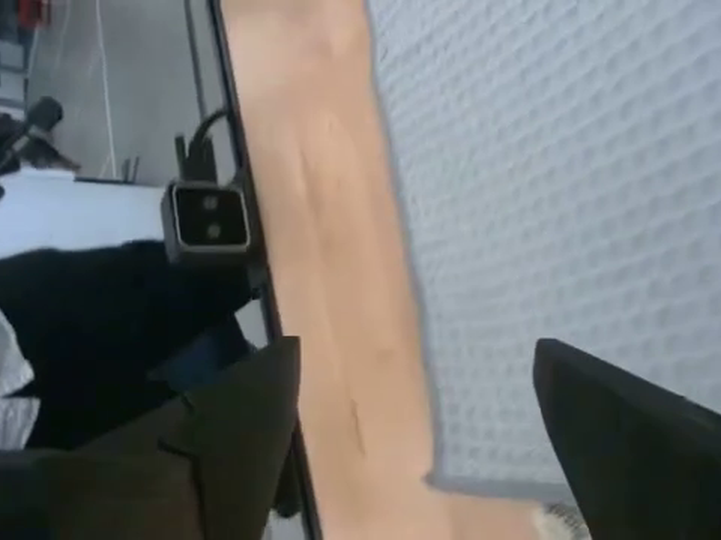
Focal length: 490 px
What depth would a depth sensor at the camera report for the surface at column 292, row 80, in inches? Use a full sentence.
From where the picture was taken, the surface at column 292, row 80 is about 11.1 in away.
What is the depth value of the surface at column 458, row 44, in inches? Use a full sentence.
The depth at the surface at column 458, row 44 is 7.3 in.
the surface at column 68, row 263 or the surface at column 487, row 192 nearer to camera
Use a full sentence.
Looking at the surface at column 68, row 263 and the surface at column 487, row 192, the camera sits closer to the surface at column 487, row 192.
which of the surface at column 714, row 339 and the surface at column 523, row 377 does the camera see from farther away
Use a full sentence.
Of the two, the surface at column 714, row 339 and the surface at column 523, row 377, the farther is the surface at column 523, row 377.
